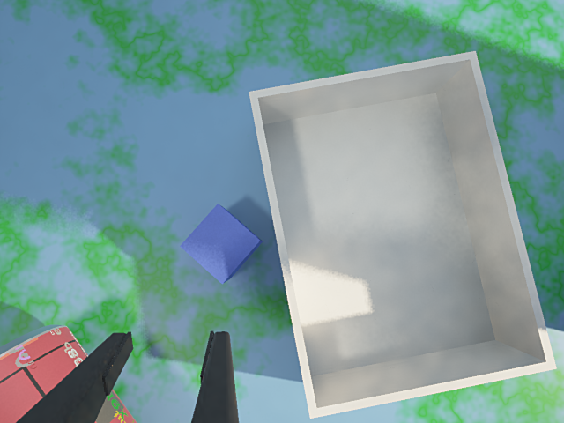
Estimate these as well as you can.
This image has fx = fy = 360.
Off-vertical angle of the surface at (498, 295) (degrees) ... 0
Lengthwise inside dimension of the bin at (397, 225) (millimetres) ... 161
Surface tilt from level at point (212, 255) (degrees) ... 0
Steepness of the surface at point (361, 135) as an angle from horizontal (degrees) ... 0
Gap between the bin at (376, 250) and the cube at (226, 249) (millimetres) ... 9
